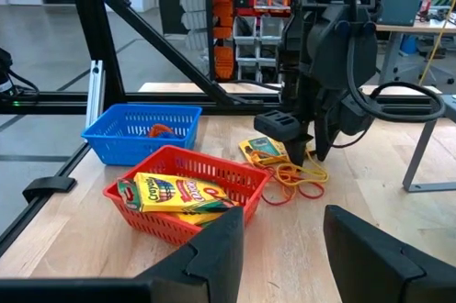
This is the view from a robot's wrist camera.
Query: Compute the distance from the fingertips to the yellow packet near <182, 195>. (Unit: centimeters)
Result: 22.2 centimetres
